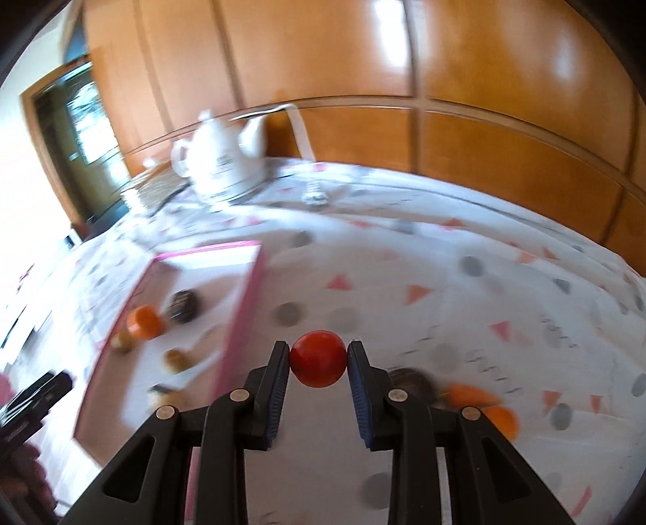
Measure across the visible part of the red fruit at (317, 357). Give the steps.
True size ≈ 2.9 cm
Endpoints: (315, 330), (321, 388)
Size in pixels = √((321 - 315)² + (388 - 330)²) = 58 px
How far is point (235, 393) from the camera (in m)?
0.076
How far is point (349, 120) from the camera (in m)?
0.360
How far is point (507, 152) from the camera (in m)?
0.248
